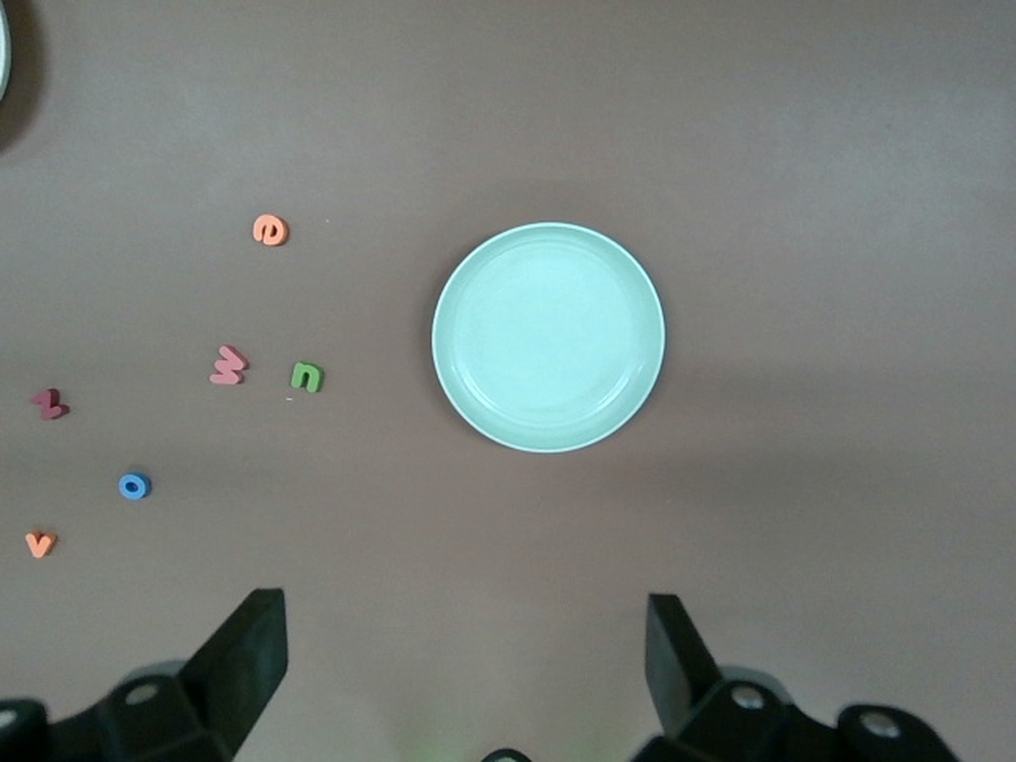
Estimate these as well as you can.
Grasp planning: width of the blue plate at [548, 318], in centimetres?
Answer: I'd estimate 19.8 cm.
